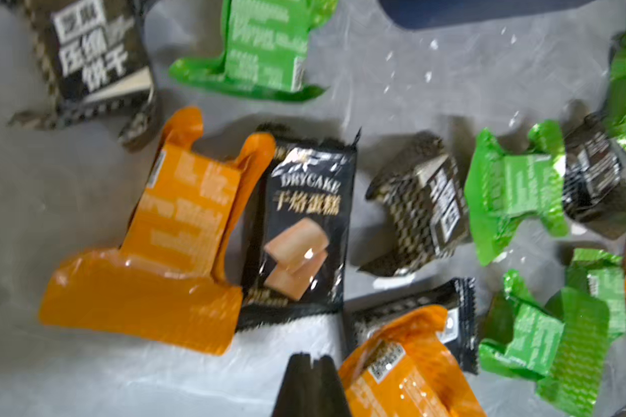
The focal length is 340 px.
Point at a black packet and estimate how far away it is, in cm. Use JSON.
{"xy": [418, 188], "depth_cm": 15.5}
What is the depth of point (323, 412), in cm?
7.1
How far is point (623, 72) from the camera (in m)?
0.252
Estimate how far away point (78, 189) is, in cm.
13.1
